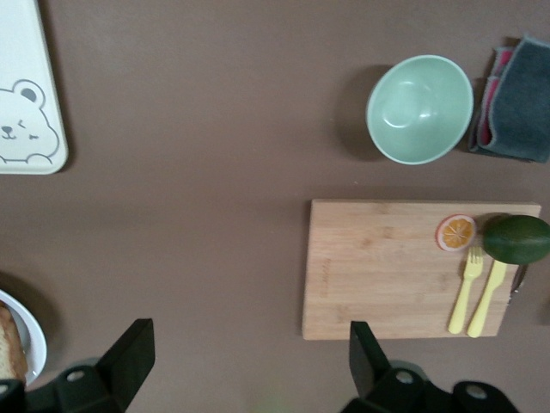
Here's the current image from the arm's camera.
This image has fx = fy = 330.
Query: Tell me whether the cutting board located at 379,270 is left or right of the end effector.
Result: Pretty sure it's right.
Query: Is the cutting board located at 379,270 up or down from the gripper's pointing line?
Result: Shift down.
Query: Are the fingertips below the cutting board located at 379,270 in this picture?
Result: Yes.
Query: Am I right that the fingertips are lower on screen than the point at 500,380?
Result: No.
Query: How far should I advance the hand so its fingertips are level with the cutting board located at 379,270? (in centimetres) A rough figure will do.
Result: 32 cm ahead.
